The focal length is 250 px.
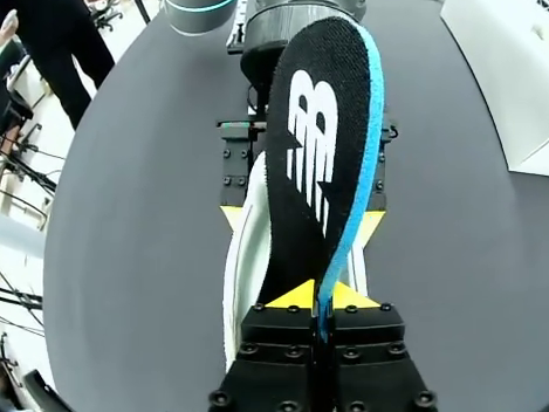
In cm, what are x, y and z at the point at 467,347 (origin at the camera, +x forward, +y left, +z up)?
(15.5, -17.7, -14.6)

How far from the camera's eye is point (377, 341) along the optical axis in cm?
7.3

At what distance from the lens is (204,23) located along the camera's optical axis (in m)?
0.232

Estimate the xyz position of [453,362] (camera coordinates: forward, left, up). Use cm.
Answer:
(15.4, -16.0, -15.8)

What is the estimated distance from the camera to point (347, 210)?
7.8 centimetres

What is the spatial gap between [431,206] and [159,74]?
1.407 feet

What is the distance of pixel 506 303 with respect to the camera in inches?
6.14

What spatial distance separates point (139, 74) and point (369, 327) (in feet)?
1.559

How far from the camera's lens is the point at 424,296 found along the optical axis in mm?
182

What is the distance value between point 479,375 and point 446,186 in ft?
0.704

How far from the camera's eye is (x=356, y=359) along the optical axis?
65 mm

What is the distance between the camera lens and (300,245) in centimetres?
10.8

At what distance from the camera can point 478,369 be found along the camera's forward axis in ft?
0.467

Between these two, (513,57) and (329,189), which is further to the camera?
(513,57)

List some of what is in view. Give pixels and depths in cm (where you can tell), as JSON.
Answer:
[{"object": "shoe", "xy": [239, 277], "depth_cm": 13.8}, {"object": "insole", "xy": [314, 136]}]

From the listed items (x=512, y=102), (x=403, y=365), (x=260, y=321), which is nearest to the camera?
(x=403, y=365)

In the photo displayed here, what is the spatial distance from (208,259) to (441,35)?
0.497 metres

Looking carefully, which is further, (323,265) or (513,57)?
(513,57)
